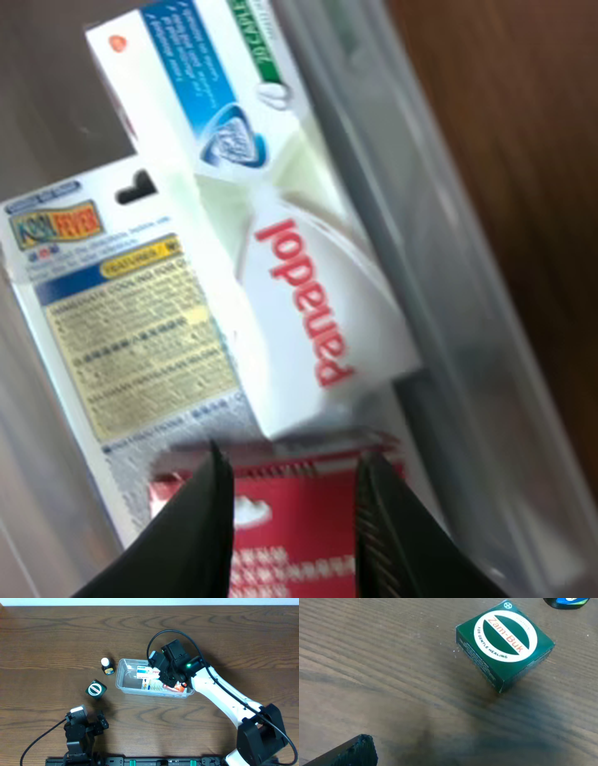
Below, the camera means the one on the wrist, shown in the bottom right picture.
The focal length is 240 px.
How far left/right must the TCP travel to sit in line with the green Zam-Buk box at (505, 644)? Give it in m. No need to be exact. 0.02 right
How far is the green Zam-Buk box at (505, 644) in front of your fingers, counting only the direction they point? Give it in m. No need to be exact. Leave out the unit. 0.12
